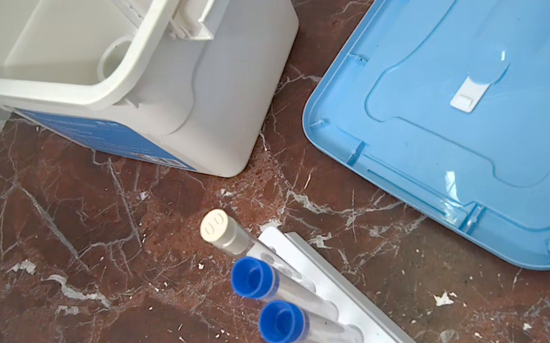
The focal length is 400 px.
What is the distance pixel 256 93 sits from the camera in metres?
0.394

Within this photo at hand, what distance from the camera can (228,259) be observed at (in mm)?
377

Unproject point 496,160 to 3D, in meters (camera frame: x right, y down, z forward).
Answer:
(0.164, -0.007, 0.296)

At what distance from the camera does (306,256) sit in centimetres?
29.2

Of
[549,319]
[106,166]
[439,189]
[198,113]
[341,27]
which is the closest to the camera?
[549,319]

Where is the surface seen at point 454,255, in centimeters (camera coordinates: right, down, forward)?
(13.0, 5.8, 28.7)

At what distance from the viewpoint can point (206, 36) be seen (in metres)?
0.283

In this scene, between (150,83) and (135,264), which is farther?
(135,264)

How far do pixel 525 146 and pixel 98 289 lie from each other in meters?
0.423

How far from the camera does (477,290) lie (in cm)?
27.2

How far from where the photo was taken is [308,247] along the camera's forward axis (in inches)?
13.07

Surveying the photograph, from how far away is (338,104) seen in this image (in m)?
0.384

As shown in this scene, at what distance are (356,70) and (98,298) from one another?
0.345 m

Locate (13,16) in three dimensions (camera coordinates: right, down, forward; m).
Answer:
(-0.295, -0.163, 0.480)

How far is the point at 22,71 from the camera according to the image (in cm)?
49.1

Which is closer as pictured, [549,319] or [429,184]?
[549,319]

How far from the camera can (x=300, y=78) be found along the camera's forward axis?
426mm

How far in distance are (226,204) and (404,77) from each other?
0.202 m

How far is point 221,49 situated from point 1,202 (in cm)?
45.5

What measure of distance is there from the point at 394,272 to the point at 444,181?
7.6 cm

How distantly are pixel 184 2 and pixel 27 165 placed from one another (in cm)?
44.8

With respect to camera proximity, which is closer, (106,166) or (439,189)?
(439,189)

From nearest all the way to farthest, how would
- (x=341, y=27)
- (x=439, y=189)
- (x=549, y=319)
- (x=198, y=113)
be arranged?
(x=549, y=319)
(x=439, y=189)
(x=198, y=113)
(x=341, y=27)
